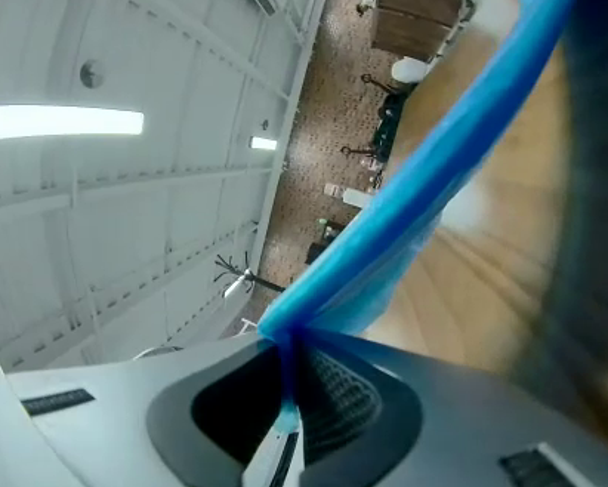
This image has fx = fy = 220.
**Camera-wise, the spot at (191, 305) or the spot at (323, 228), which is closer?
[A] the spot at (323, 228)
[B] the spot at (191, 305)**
B

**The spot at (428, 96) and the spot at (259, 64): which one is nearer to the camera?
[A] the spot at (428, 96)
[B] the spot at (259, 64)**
A

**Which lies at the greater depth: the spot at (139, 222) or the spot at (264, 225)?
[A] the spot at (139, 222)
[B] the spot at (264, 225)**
B

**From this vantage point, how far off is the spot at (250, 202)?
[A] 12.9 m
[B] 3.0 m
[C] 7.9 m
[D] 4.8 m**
D

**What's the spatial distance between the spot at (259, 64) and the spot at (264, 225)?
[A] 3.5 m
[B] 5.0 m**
A

